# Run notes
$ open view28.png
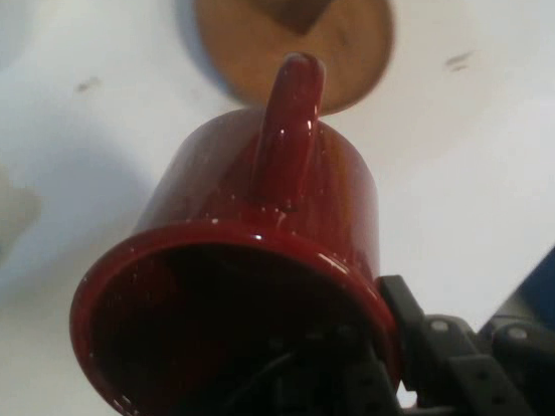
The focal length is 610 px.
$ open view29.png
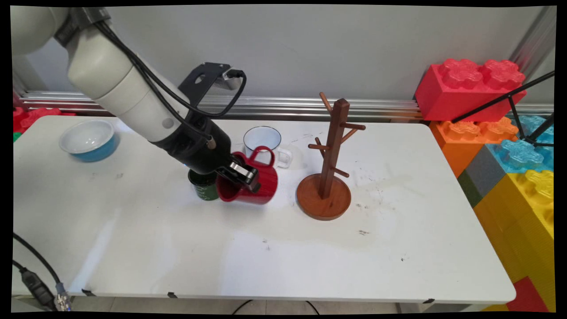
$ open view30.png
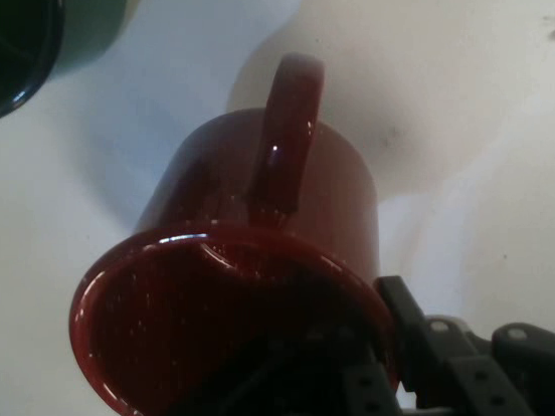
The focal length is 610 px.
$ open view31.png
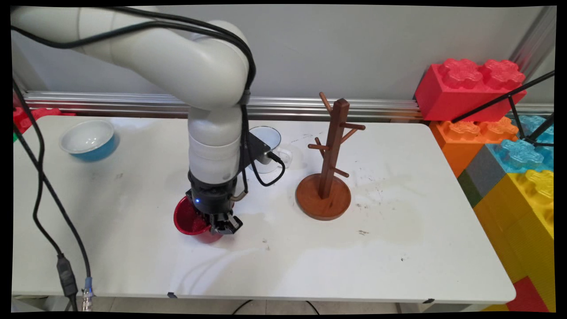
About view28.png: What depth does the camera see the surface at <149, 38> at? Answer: The surface at <149, 38> sits about 0.418 m away.
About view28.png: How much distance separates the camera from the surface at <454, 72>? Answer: Roughly 0.485 m from the viewpoint.
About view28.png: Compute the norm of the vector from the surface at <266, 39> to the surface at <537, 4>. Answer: Around 0.250 m.
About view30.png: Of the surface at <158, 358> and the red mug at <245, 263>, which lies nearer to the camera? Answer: The surface at <158, 358>.
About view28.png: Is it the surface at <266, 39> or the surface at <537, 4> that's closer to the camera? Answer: The surface at <266, 39> is closest.
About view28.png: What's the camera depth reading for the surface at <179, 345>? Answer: It's roughly 0.202 m from the lens.
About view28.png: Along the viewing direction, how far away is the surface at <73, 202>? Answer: The depth is 0.385 m.
